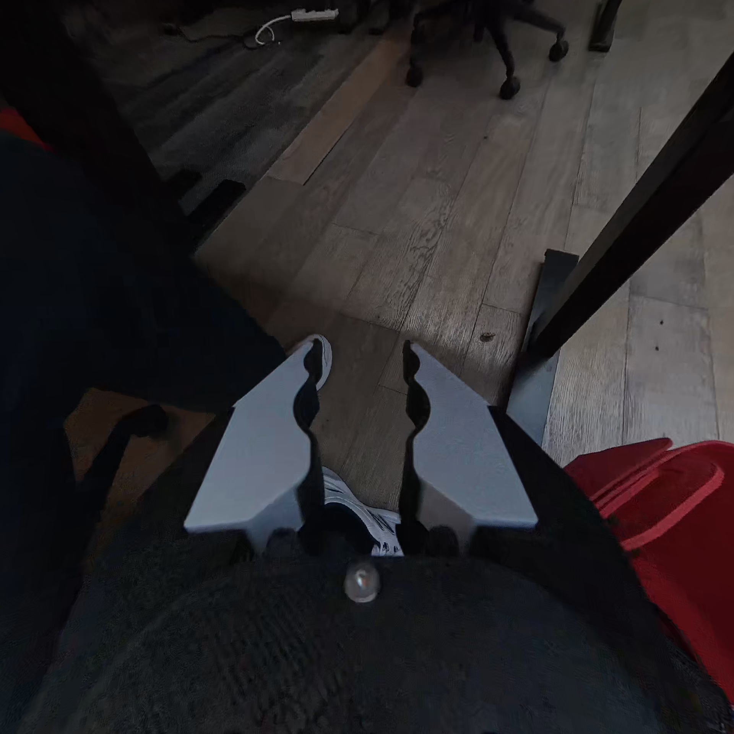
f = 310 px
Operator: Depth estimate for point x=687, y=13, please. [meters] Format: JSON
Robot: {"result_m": 1.514}
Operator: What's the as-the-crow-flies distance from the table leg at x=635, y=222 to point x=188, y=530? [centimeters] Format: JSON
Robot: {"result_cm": 53.8}
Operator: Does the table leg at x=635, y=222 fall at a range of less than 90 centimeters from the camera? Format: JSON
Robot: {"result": true}
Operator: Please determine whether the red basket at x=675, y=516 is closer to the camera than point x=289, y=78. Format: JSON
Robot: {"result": true}
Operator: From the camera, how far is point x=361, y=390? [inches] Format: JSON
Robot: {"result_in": 27.3}
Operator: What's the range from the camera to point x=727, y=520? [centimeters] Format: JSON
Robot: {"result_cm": 32.1}
